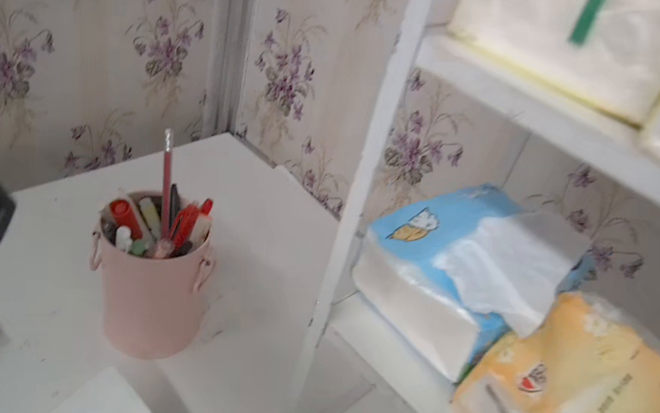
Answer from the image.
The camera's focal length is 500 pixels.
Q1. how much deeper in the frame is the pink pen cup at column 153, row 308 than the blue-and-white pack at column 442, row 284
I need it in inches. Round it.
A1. About 5 inches.

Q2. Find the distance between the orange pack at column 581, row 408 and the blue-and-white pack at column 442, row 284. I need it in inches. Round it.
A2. About 4 inches.

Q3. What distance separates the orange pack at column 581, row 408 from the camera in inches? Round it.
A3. About 11 inches.

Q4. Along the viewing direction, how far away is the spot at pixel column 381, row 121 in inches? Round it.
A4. About 10 inches.

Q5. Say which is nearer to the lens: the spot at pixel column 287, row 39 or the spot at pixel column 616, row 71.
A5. The spot at pixel column 616, row 71.

